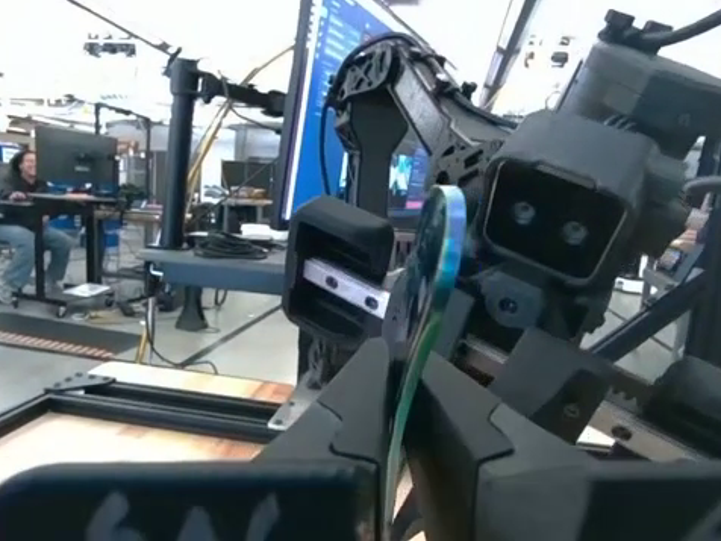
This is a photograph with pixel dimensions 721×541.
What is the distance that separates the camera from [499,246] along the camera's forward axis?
0.18 m

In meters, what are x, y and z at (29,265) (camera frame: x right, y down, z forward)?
(-2.881, -0.040, 4.173)

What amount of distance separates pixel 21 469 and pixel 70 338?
3.46 metres

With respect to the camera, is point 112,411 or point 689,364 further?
point 112,411

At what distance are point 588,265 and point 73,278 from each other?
16.818 ft

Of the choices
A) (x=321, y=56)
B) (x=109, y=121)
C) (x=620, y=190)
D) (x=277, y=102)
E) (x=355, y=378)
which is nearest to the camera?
(x=355, y=378)

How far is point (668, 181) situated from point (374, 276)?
0.361 ft

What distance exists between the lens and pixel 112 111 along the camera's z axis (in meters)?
4.90

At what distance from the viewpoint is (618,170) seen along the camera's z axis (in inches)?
6.15

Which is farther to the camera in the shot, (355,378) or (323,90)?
(323,90)

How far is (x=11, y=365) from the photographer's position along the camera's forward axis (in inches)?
114.63

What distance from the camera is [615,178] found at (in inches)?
6.07

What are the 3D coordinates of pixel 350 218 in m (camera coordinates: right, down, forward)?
(-0.004, -0.021, 0.200)

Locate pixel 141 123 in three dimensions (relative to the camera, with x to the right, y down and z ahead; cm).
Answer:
(-224.6, -150.7, 497.2)

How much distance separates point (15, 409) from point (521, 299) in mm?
610

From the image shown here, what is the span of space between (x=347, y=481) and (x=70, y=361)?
3595 mm

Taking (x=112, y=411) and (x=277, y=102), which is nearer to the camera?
(x=112, y=411)

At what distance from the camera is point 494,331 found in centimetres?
18.5

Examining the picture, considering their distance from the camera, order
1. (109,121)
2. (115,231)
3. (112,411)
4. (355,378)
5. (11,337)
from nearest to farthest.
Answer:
(355,378)
(112,411)
(11,337)
(115,231)
(109,121)

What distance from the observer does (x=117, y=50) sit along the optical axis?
490.4 centimetres

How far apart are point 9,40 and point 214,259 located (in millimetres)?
5474

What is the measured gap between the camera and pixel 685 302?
488 millimetres

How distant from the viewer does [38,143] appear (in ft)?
12.23
